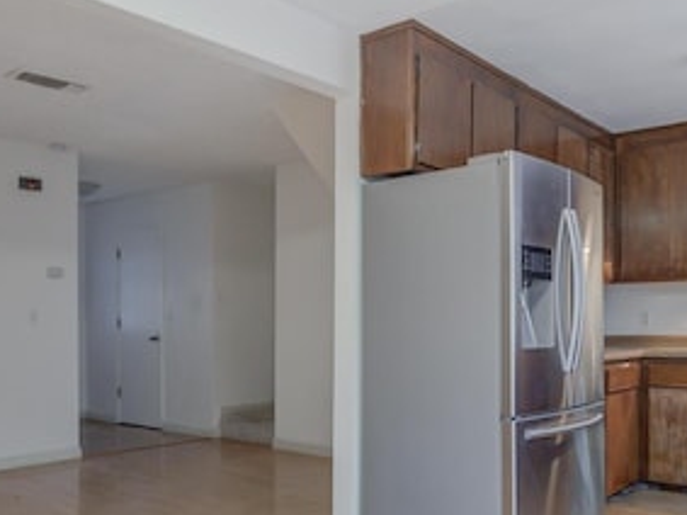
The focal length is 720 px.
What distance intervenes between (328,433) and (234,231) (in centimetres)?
233

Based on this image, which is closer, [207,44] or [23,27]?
[207,44]

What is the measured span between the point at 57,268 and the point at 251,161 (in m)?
1.79

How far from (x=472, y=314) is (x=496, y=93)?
1.38 m

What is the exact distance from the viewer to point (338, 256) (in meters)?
3.53

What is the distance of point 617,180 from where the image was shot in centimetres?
498

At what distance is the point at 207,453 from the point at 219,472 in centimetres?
83

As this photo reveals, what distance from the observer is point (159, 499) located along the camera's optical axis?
4550 mm

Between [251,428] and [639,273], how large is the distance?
145 inches

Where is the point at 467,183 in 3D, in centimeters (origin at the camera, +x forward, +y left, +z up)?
(306, -54, 31)

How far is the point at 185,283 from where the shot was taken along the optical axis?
23.7 feet

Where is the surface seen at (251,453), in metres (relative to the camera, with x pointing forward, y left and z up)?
(6.06, 0.75, -1.66)

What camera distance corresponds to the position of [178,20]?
284 centimetres

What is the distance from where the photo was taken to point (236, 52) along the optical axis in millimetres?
3067

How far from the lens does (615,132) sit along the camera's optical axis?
16.2ft

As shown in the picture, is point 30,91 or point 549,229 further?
point 30,91

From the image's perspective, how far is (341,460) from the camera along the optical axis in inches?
135

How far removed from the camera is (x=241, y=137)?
546 centimetres

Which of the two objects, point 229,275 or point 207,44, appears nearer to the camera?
point 207,44

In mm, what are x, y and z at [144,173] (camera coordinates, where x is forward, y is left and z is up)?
(6894, 1778, 736)

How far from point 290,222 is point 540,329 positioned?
367 centimetres

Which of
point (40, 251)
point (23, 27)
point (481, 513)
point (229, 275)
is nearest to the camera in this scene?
point (481, 513)

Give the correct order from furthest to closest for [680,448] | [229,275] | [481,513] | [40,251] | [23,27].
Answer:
[229,275] → [40,251] → [680,448] → [23,27] → [481,513]
